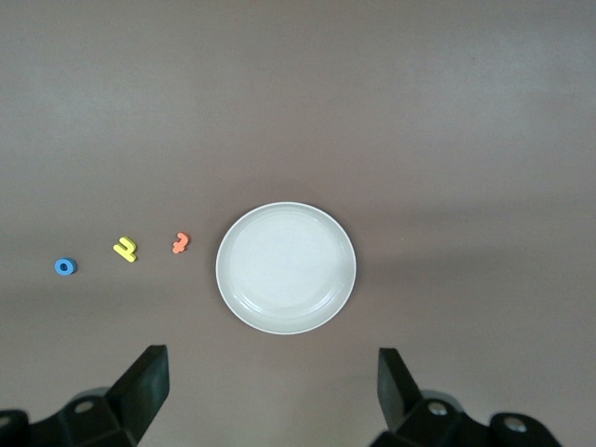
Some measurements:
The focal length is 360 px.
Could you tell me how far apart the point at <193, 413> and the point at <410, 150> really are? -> 532 mm
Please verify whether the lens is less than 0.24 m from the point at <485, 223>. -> nope
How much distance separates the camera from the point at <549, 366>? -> 596 mm
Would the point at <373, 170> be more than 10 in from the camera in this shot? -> yep
